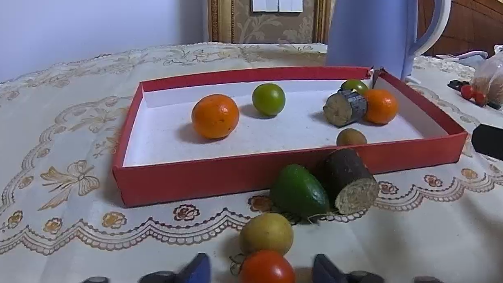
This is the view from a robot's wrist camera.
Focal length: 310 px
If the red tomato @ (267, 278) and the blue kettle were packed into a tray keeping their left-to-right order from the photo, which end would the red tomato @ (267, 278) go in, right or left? Left.
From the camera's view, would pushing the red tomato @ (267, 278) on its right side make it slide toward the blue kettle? No.
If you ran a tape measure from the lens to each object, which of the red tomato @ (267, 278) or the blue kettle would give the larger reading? The blue kettle.
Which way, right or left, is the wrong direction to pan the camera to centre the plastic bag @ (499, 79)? Left.
